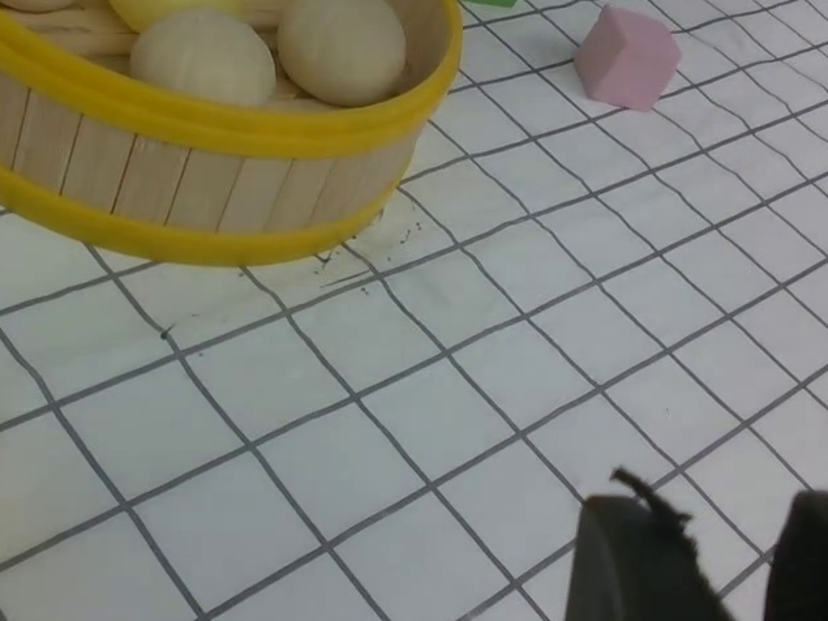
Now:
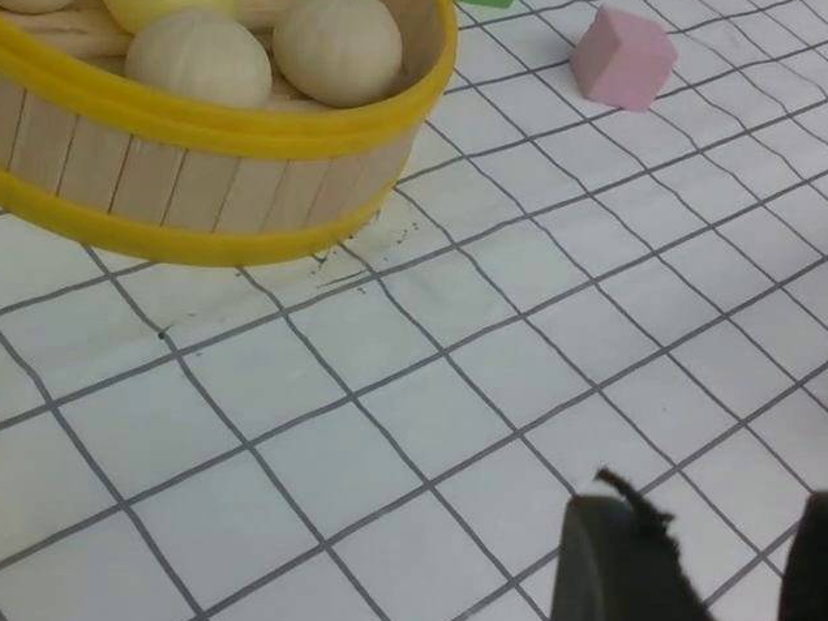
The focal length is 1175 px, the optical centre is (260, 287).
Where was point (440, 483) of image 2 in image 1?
[442, 484]
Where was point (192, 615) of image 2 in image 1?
[193, 617]
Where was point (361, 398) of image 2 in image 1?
[364, 399]
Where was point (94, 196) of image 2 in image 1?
[97, 195]
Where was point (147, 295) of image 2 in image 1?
[150, 295]
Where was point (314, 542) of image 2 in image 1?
[316, 543]
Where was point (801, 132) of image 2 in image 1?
[805, 132]
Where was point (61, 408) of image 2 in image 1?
[64, 409]
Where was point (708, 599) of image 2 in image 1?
[721, 599]
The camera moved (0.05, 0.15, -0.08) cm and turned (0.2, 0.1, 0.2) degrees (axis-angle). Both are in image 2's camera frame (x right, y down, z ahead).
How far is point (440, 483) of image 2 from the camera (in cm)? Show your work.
In image 1: (442, 484)
Lens distortion: small
Corrected for the turn = (442, 484) rotated by (-0.2, -0.1, -0.2) degrees = (441, 488)
Disparity in y = 488 - 483 = 5 px, too small to triangulate
Depth ≈ 37.6 cm
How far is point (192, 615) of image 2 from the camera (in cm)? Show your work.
In image 1: (193, 617)
Lens distortion: small
Corrected for the turn = (193, 617) rotated by (-0.2, -0.1, -0.2) degrees = (192, 622)
Disparity in y = 622 - 615 = 7 px, too small to triangulate
Depth ≈ 31.5 cm
